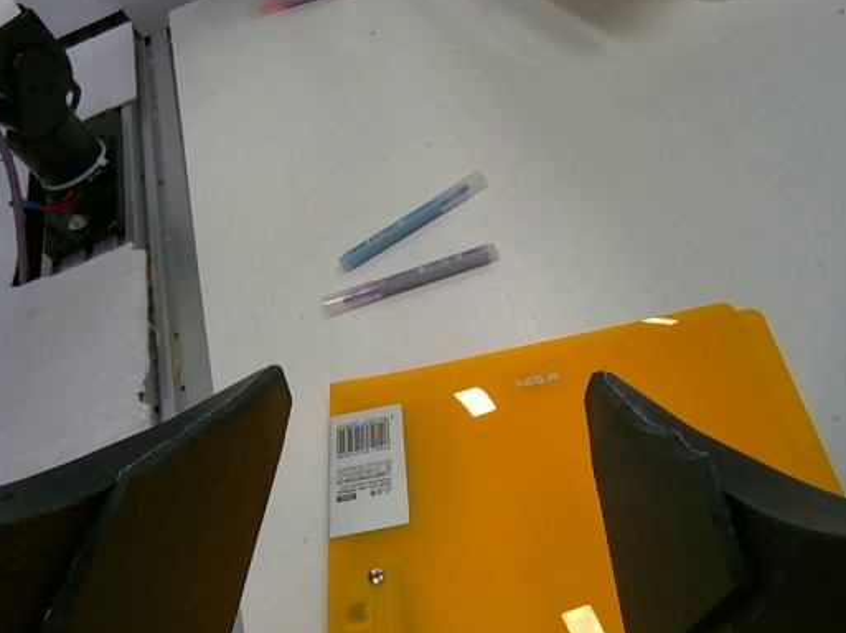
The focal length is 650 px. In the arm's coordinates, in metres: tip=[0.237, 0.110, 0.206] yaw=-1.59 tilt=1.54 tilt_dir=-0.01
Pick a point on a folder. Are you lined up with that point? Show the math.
Folder: pixel (482, 599)
Spot straight below the gripper: (534, 597)
Gap right in the image ≈ -0.024 m
Gap up in the image ≈ 0.000 m
Image right, in the arm's axes = (cos(yaw), sin(yaw)) = (cos(-1.59), sin(-1.59)) = (-0.019, -1.000)
Image up, in the arm's axes = (-sin(yaw), cos(yaw)) = (1.000, -0.019)
Move = gap right × image right + gap up × image up = -0.024 × (-0.019, -1.000) + 0.000 × (1.000, -0.019) = (0.000, 0.024) m
Target = tip + move = (0.237, 0.110) + (0.000, 0.024) = (0.237, 0.134) m
Length of the move = √(0.000² + 0.024²) = 0.024 m
Lined up (within 0.02 m)? 0.024 ≥ 0.02, so no
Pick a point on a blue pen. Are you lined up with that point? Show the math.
Blue pen: pixel (474, 183)
Spot straight below the gripper: (534, 597)
Gap right in the image ≈ -0.025 m
Gap up in the image ≈ 0.286 m
Image right, in the arm's axes = (cos(yaw), sin(yaw)) = (cos(-1.59), sin(-1.59)) = (-0.019, -1.000)
Image up, in the arm's axes = (-sin(yaw), cos(yaw)) = (1.000, -0.019)
Move = gap right × image right + gap up × image up = -0.025 × (-0.019, -1.000) + 0.286 × (1.000, -0.019) = (0.286, 0.020) m
Target = tip + move = (0.237, 0.110) + (0.286, 0.020) = (0.523, 0.130) m
Length of the move = √(0.286² + 0.020²) = 0.287 m
Lined up (within 0.02 m)? 0.287 ≥ 0.02, so no
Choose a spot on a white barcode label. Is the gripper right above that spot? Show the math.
White barcode label: pixel (368, 462)
Spot straight below the gripper: (534, 597)
Gap right in the image ≈ -0.084 m
Gap up in the image ≈ 0.071 m
Image right, in the arm's axes = (cos(yaw), sin(yaw)) = (cos(-1.59), sin(-1.59)) = (-0.019, -1.000)
Image up, in the arm's axes = (-sin(yaw), cos(yaw)) = (1.000, -0.019)
Move = gap right × image right + gap up × image up = -0.084 × (-0.019, -1.000) + 0.071 × (1.000, -0.019) = (0.073, 0.083) m
Target = tip + move = (0.237, 0.110) + (0.073, 0.083) = (0.310, 0.193) m
Length of the move = √(0.073² + 0.083²) = 0.111 m
Lined up (within 0.02 m)? 0.111 ≥ 0.02, so no
